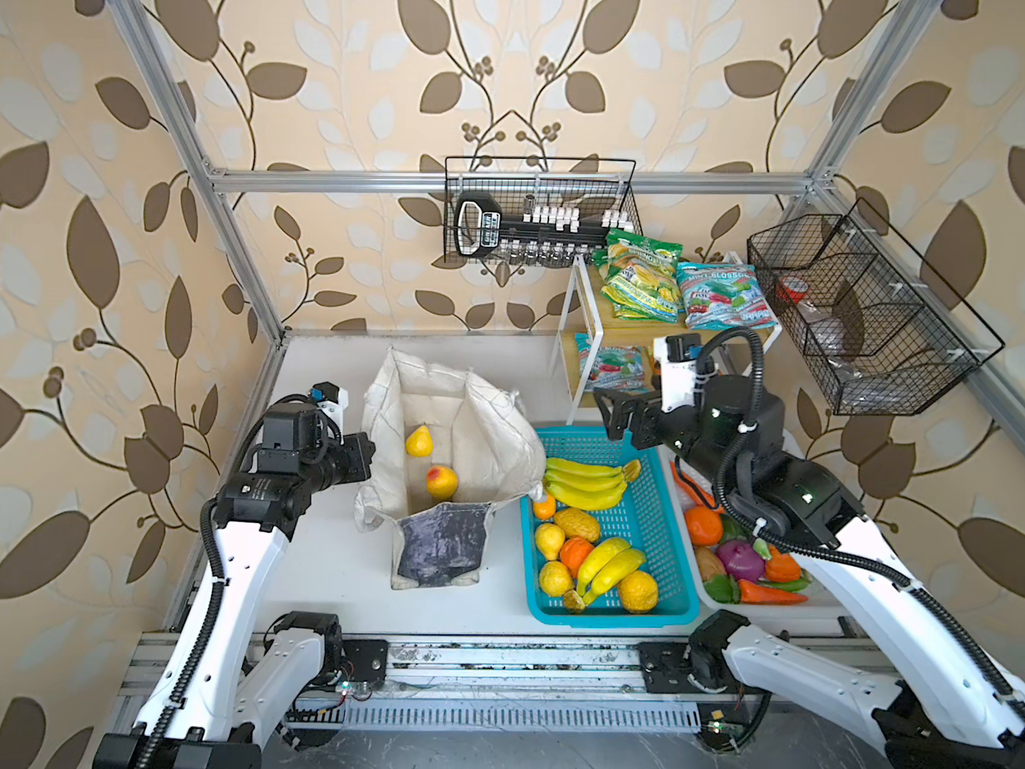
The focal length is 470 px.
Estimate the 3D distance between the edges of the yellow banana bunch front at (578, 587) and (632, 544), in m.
0.141
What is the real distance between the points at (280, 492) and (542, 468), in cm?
40.9
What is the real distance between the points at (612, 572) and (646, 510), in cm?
15.9
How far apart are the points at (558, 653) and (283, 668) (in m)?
0.434
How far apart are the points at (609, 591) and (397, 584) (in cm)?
36.2
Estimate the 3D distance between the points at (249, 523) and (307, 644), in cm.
24.3
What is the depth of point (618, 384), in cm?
88.7
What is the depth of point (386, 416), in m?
0.800
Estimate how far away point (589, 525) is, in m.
0.856
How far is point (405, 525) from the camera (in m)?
0.653
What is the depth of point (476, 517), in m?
0.703
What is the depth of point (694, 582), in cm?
74.6
